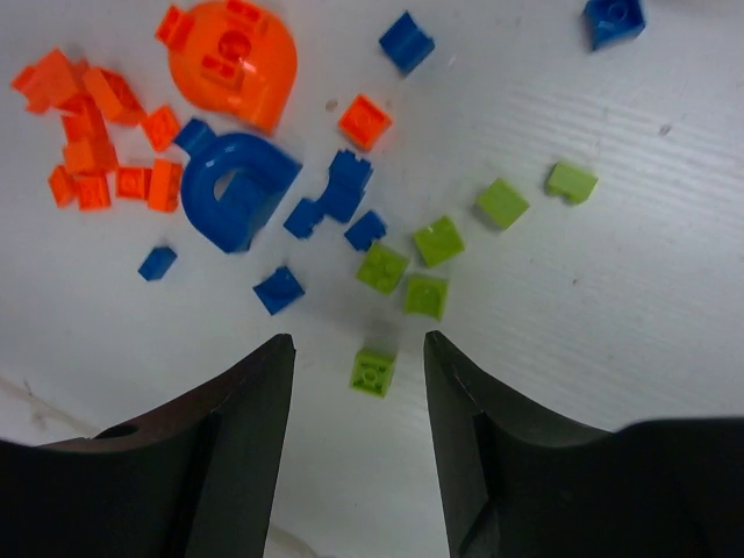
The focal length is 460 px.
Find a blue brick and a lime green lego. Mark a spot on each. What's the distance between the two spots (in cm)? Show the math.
Blue brick: pixel (407, 45), depth ~ 17.9 cm
Lime green lego: pixel (437, 241), depth ~ 18.3 cm
Gap in the image plane ~ 7.7 cm
Depth gap = 18.3 - 17.9 = 0.4 cm
Total distance = sqrt(gap in the image plane**2 + depth gap**2) = sqrt(7.7**2 + 0.4**2) = 7.7 cm
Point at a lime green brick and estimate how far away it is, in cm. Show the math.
Position in the image: (427, 291)
Edge pixels: (406, 292), (445, 300)
Span in the image = sqrt((445 - 406)**2 + (300 - 292)**2) = 40 px
Actual span ~ 1.6 cm
Depth = focal length * actual span / span in the image = 460 * 1.6 / 40 = 18.4 cm
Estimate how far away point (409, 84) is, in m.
0.187
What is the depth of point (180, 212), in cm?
21.8
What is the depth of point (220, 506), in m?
0.079
